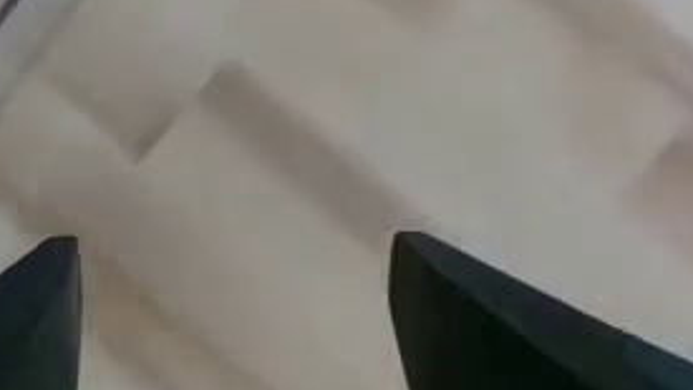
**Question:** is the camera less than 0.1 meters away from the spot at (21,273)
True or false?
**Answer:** true

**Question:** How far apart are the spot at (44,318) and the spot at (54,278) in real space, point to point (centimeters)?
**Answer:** roughly 1.0 centimeters

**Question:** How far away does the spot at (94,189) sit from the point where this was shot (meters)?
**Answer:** roughly 0.255 meters

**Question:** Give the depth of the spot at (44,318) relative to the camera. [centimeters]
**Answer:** roughly 7.7 centimeters

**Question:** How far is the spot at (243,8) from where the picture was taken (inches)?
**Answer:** roughly 10.4 inches

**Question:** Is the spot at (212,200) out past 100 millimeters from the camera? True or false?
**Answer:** true

